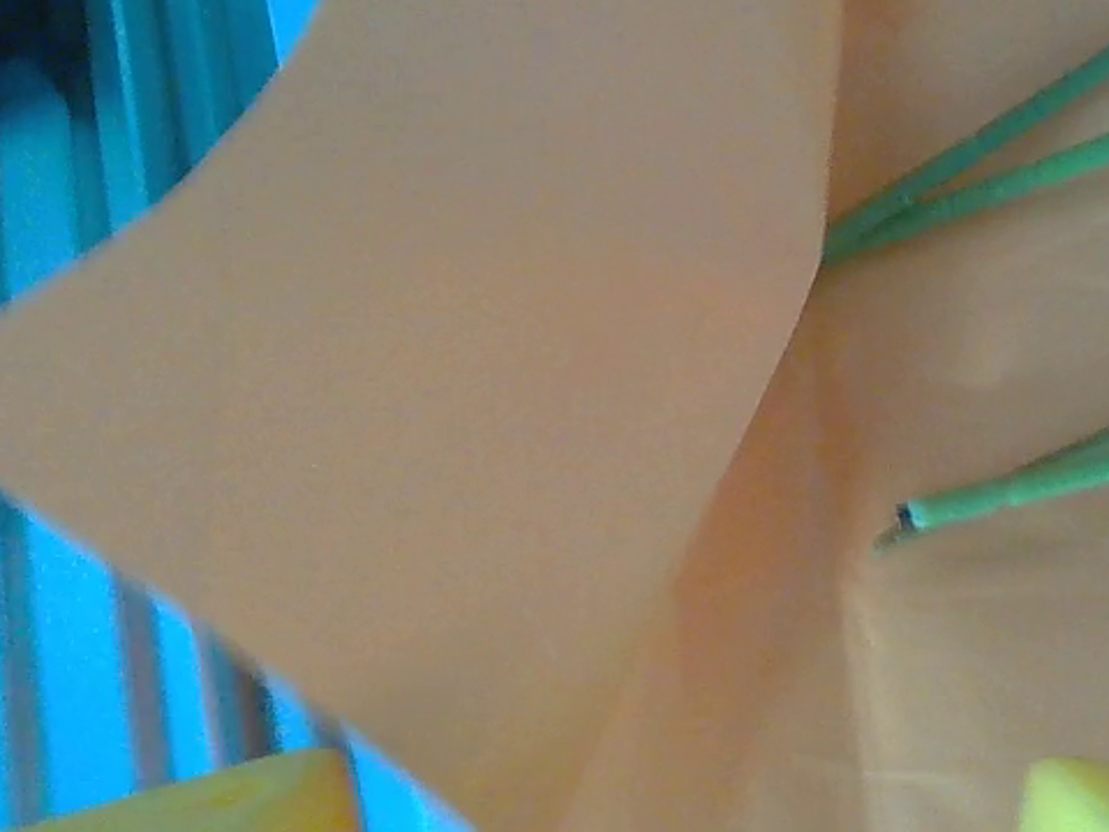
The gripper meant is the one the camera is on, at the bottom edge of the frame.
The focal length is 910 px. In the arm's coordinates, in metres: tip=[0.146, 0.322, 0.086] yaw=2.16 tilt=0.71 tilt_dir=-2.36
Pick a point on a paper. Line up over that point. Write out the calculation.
Paper: pixel (786, 812)
Where the gripper would land: (754, 758)
Offset right in the image ≈ 0.005 m
Offset up in the image ≈ -0.008 m
Image right, in the arm's axes = (cos(yaw), sin(yaw)) = (cos(2.16), sin(2.16)) = (-0.556, 0.831)
Image up, in the arm's axes = (-sin(yaw), cos(yaw)) = (-0.831, -0.556)
Move = offset right * image right + offset up * image up = 0.005 * (-0.556, 0.831) + (-0.008) * (-0.831, -0.556) = (0.004, 0.009) m
Goal = tip + move = (0.146, 0.322) + (0.004, 0.009) = (0.150, 0.331) m
Length of the move = sqrt(0.004^2 + 0.009^2) = 0.010 m
Lined up already (within 0.02 m)? 0.010 < 0.02, so yes
